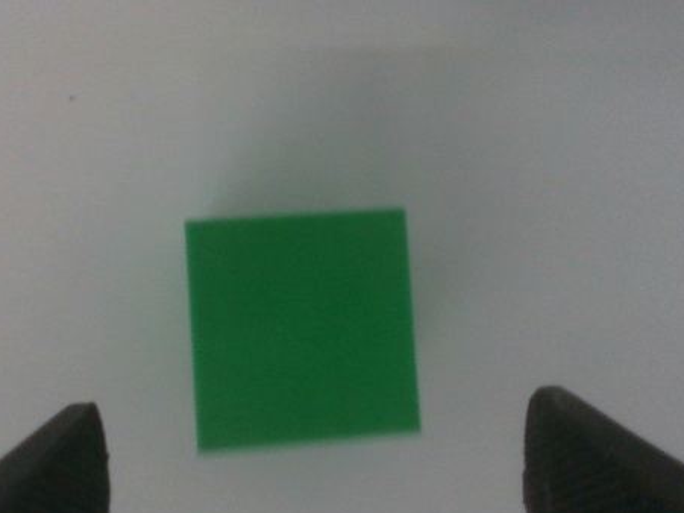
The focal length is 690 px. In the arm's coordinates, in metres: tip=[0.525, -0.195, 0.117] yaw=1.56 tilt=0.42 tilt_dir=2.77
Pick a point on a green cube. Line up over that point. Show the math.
Green cube: at (301, 328)
Spot straight below the gripper: (294, 416)
Offset right in the image ~ 0.002 m
Offset up in the image ~ 0.020 m
Image right, in the arm's axes = (cos(yaw), sin(yaw)) = (cos(1.56), sin(1.56)) = (0.011, 1.000)
Image up, in the arm's axes = (-sin(yaw), cos(yaw)) = (-1.000, 0.011)
Move = offset right * image right + offset up * image up = 0.002 * (0.011, 1.000) + 0.020 * (-1.000, 0.011) = (-0.020, 0.002) m
New position = tip + move = (0.525, -0.195) + (-0.020, 0.002) = (0.505, -0.193) m
Distance to move = sqrt((-0.020)**2 + 0.002**2) = 0.02010 m
Lined up before the move (within 0.02 m)? 0.02010 >= 0.02, so no
